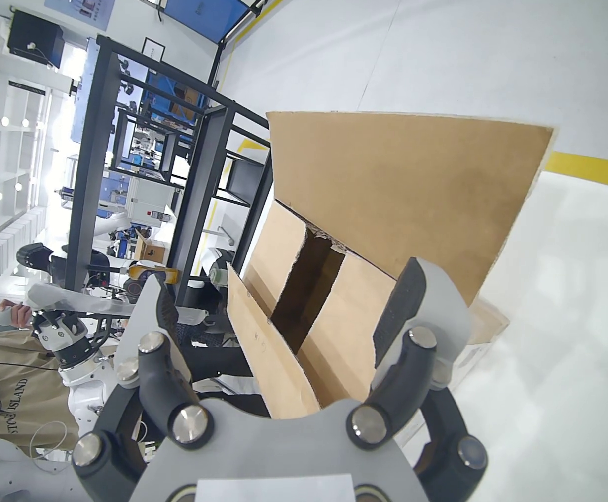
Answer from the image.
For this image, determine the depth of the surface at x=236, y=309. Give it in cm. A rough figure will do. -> 40 centimetres.
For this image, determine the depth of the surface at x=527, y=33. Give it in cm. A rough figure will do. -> 76 centimetres.
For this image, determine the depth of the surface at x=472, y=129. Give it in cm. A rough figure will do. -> 12 centimetres.
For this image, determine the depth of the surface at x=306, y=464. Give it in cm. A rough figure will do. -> 5 centimetres.
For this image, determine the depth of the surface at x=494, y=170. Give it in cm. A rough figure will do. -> 12 centimetres.
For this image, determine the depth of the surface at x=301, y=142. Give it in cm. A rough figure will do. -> 27 centimetres.
